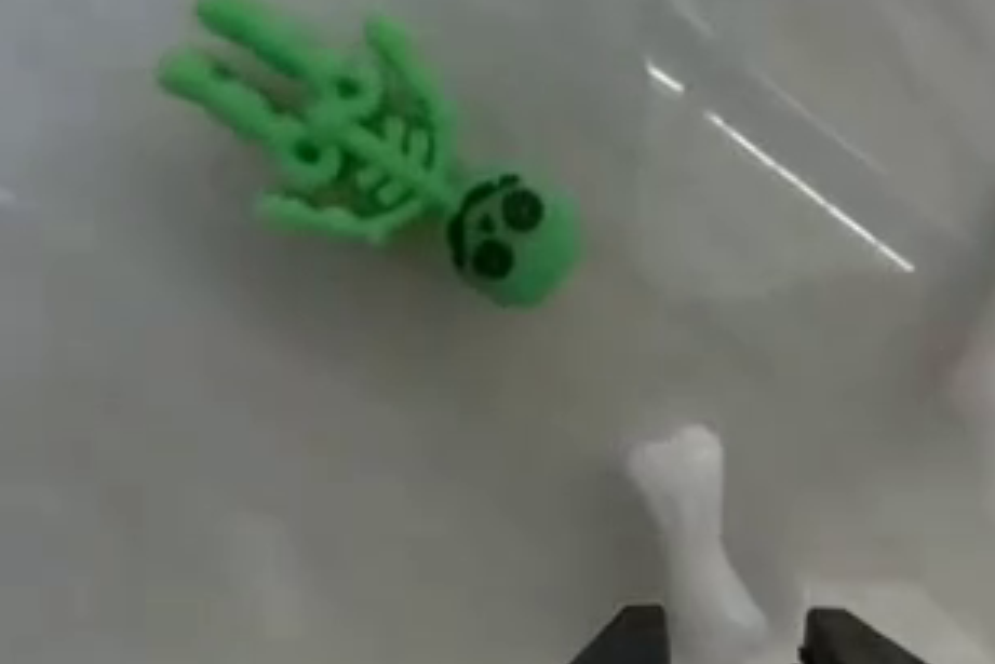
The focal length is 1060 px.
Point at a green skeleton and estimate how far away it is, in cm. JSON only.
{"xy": [380, 147], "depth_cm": 8.4}
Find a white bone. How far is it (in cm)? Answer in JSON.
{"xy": [698, 529], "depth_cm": 11.1}
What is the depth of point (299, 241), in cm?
9.6
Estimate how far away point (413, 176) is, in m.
0.09
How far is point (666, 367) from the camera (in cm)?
10.5
